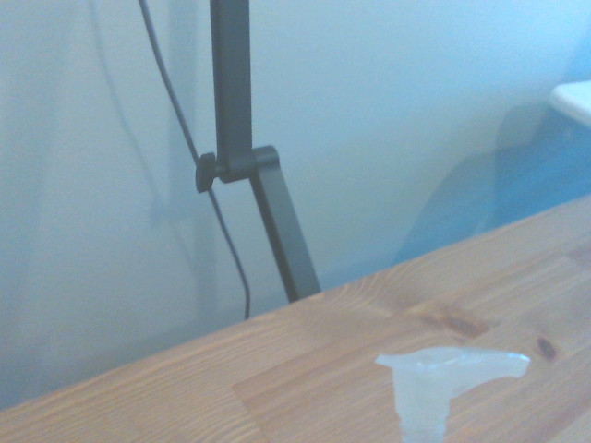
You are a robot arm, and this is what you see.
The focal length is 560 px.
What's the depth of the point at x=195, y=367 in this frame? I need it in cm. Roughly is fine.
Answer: 34 cm
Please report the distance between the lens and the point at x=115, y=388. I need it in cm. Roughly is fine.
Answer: 32 cm
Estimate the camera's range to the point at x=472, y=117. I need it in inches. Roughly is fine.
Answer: 34 in
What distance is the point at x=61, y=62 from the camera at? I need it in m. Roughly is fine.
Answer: 0.49 m
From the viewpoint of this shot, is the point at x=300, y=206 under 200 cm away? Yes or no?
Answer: yes
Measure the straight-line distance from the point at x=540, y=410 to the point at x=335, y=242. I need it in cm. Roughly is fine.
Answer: 52 cm
